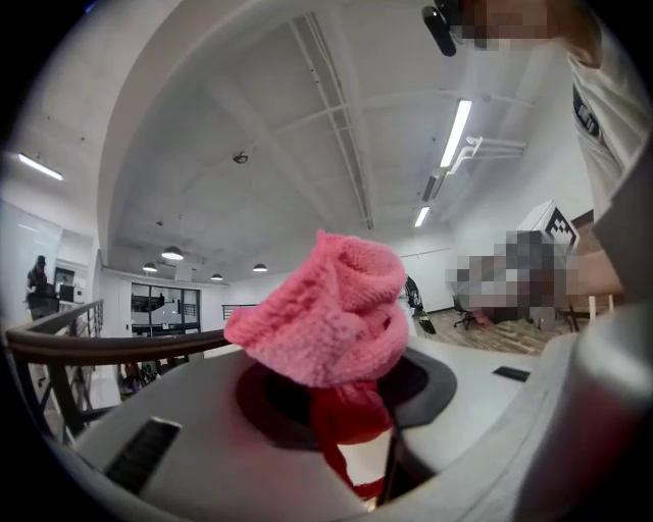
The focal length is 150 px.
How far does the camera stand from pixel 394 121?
70.18 inches

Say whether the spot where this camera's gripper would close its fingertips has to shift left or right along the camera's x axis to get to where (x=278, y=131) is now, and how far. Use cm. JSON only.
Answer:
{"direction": "left", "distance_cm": 86.3}

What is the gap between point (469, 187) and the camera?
2883 mm

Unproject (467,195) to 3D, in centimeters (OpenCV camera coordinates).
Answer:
(347.4, -165.7, 322.0)

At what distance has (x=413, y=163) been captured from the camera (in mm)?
2641

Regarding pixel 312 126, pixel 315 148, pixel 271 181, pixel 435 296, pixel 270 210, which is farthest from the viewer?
pixel 435 296

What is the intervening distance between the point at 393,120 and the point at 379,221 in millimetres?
3543

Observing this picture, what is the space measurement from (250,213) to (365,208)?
9.996ft

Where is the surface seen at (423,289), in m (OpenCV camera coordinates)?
(2.779, 1.035, 4.539)

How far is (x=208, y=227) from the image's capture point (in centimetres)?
350.0

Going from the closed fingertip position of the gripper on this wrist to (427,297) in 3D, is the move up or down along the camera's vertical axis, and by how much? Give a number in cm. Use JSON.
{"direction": "down", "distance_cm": 123.5}

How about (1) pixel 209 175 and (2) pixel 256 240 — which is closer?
(1) pixel 209 175

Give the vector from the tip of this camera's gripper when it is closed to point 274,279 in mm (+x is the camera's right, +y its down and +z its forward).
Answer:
(-2350, 802, 5376)

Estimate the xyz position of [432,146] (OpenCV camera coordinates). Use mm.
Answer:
(1707, -2011, 2165)

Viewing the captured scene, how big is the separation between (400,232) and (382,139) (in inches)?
138.08

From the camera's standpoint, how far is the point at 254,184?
106.49 inches

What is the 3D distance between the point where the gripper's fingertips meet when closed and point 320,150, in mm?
2886

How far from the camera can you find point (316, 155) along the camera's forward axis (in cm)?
239.3

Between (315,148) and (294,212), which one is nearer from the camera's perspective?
(315,148)

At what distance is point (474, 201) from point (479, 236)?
2.914 ft

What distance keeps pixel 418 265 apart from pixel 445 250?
1080 mm

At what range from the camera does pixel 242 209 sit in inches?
128.82

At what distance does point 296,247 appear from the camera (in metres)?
5.432

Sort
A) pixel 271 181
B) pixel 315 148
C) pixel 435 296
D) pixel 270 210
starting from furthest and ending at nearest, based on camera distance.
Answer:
1. pixel 435 296
2. pixel 270 210
3. pixel 271 181
4. pixel 315 148

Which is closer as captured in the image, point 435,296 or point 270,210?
point 270,210

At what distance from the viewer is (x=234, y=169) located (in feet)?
7.336

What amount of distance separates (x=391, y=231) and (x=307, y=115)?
435.6 centimetres
